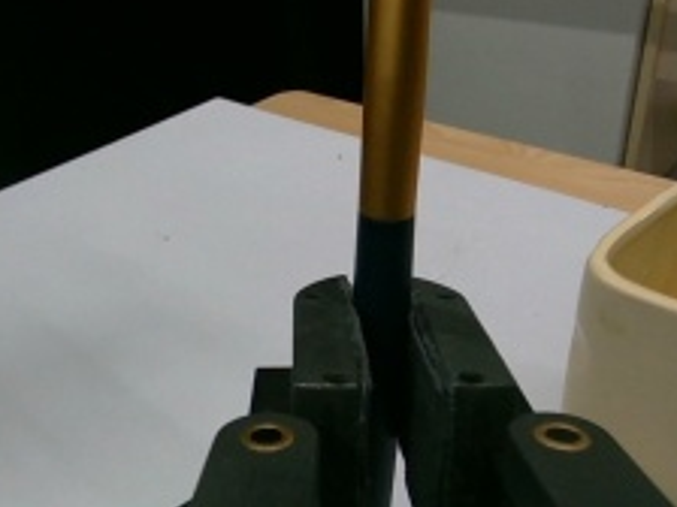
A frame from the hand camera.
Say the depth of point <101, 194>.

About 20.1 inches

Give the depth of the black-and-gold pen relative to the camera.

About 3.3 inches

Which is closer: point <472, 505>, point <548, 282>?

Point <472, 505>

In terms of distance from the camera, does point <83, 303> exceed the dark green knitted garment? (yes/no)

Not in this picture

